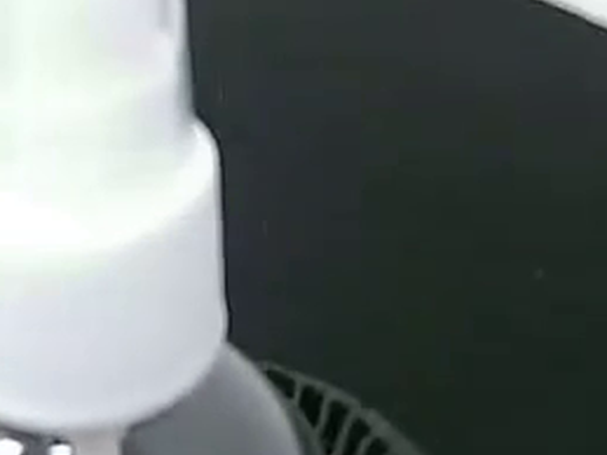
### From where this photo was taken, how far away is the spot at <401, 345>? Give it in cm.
Approx. 24 cm

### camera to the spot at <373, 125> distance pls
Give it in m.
Approx. 0.30 m

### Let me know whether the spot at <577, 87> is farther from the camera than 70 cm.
Nope

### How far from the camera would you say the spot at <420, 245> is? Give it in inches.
Approx. 10 in

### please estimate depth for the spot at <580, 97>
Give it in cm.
Approx. 32 cm

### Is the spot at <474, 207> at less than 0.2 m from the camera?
Nope

